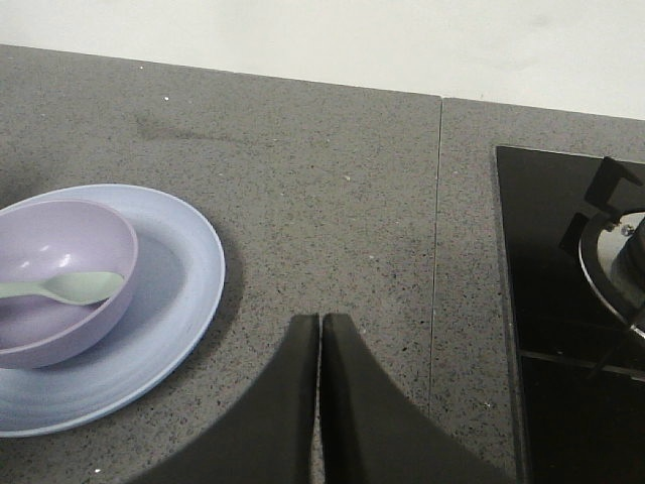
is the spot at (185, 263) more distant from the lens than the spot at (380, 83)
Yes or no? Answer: no
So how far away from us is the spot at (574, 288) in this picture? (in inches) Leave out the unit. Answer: 16
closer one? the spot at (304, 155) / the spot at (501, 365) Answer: spot at (501, 365)
